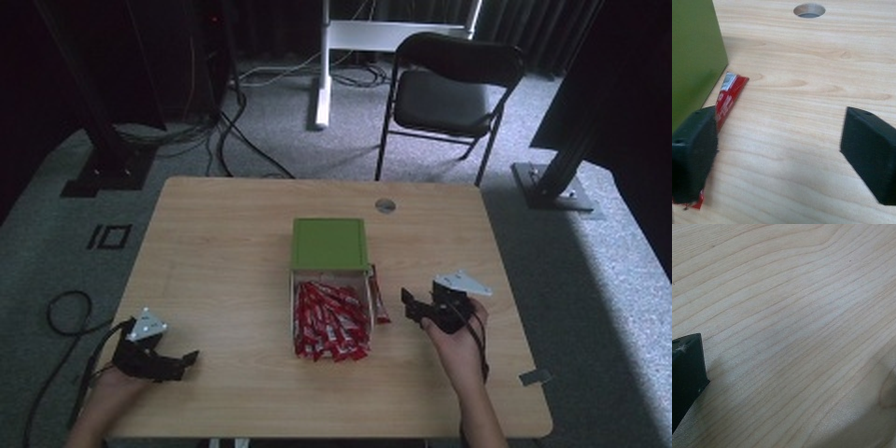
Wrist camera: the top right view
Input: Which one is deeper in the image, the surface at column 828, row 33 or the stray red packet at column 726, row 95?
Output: the surface at column 828, row 33
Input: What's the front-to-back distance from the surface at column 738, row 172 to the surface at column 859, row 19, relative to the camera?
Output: about 14.3 centimeters
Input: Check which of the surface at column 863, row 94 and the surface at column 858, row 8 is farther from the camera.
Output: the surface at column 858, row 8
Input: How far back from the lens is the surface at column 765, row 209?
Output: about 14.8 centimeters
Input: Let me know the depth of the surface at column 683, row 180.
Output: about 6.9 centimeters
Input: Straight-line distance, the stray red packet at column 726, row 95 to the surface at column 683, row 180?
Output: about 13.4 centimeters
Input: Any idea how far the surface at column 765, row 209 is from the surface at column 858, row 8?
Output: about 31.7 centimeters
